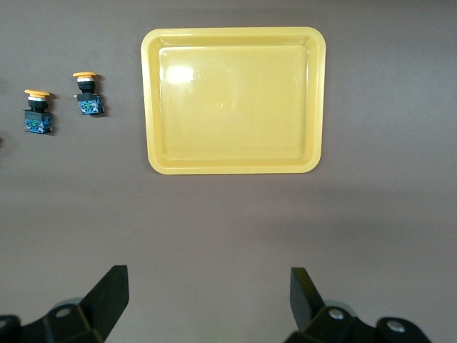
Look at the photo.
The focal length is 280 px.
Q1. up or down, tool frame, gripper line to the yellow tray at <233, 96>, how far
Report lengths in cm. Just the number. Use signs: + is down.
A1. -16.4

Q2. How far across, left or right, is the yellow tray at <233, 96> from the jaws (cm)? Just the number. Use signs: + is right.
A2. 2.1

Q3. How much reach is still needed along the approach axis to get level with the yellow tray at <233, 96> (cm)? Just the number.
A3. 39.8

